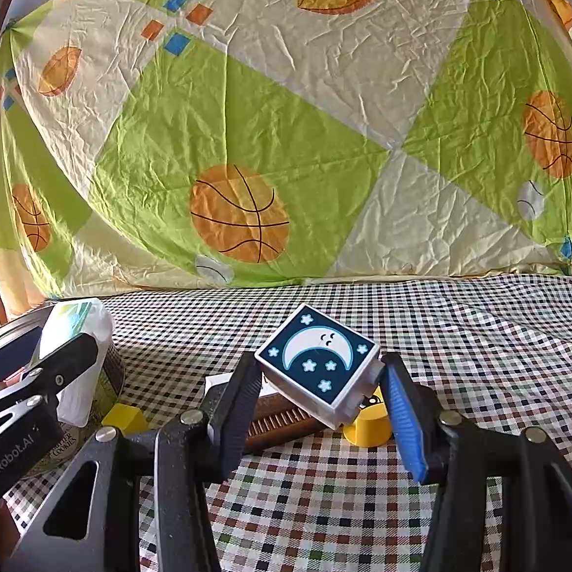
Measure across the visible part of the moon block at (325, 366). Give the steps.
True span ≈ 4.3 cm
Opposite edges: (272, 333), (369, 394)
Apparent span = √((369 - 272)² + (394 - 333)²) = 115 px
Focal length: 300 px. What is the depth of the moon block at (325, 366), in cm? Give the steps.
Distance = focal length · true span / apparent span = 300 · 4.3 / 115 = 11.2 cm
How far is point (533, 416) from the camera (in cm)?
18.1
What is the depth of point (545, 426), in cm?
16.7
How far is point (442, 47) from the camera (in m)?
0.332
